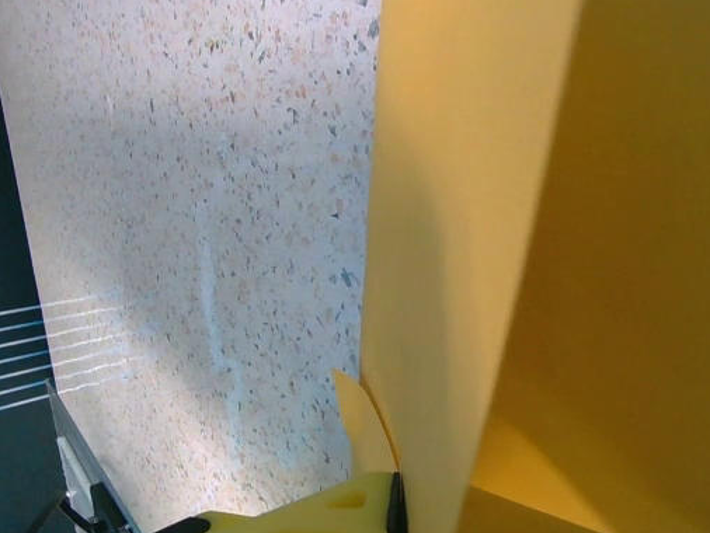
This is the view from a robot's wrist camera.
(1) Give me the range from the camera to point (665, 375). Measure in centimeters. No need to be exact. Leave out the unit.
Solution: 7
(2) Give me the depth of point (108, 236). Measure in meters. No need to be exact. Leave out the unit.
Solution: 0.32
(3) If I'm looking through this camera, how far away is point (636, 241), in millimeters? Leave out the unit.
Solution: 72
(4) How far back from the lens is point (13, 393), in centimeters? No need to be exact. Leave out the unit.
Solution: 63
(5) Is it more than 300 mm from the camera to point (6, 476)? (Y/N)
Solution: Y
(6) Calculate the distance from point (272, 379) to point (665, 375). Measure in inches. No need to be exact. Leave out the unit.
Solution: 5
